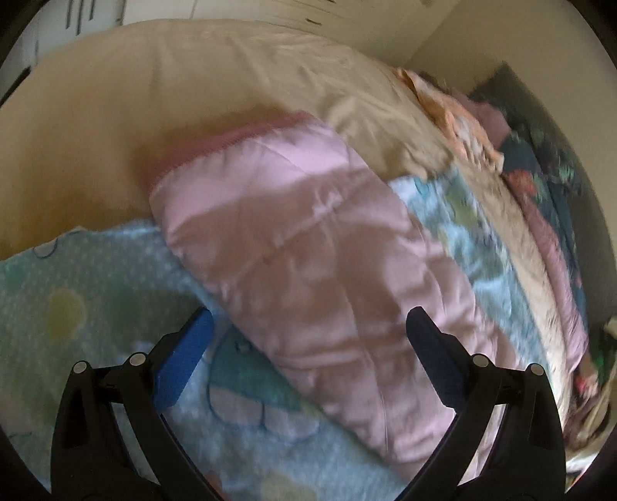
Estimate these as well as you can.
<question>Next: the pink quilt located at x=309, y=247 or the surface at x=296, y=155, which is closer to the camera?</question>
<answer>the pink quilt located at x=309, y=247</answer>
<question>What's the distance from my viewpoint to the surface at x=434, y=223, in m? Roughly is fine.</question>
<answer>about 0.22 meters</answer>
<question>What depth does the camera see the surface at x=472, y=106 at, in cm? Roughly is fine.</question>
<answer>about 90 centimeters</answer>
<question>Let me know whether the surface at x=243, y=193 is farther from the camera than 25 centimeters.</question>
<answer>no</answer>
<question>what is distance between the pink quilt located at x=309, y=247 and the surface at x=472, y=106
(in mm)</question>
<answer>about 1417 millimeters</answer>
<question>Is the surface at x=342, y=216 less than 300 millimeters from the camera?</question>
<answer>yes</answer>
